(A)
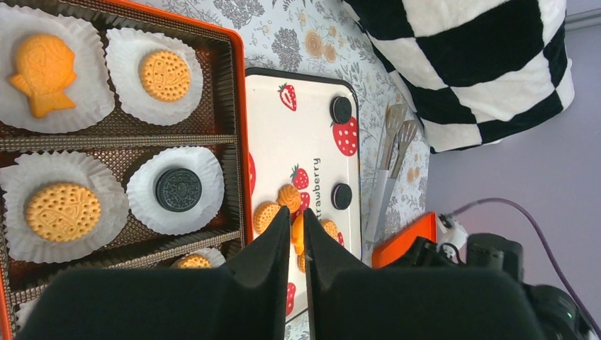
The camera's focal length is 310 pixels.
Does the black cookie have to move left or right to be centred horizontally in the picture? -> Right.
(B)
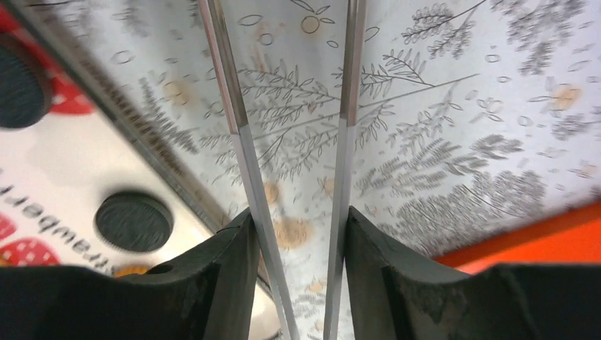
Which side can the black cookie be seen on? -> Left.
